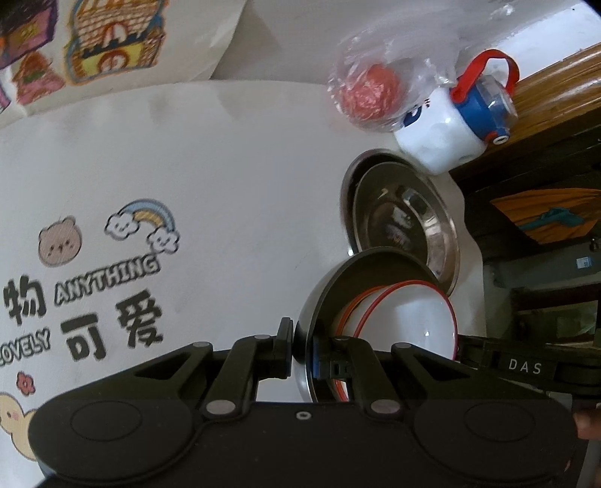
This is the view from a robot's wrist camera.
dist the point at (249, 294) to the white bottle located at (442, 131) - 270 mm
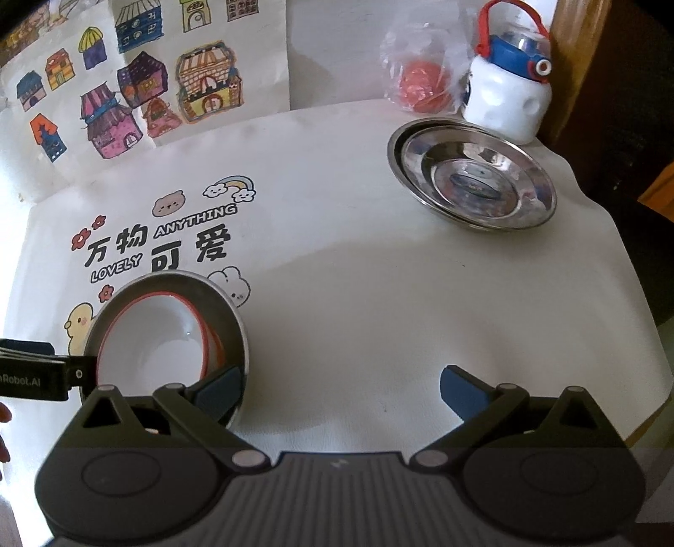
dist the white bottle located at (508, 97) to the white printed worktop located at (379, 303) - 285 mm
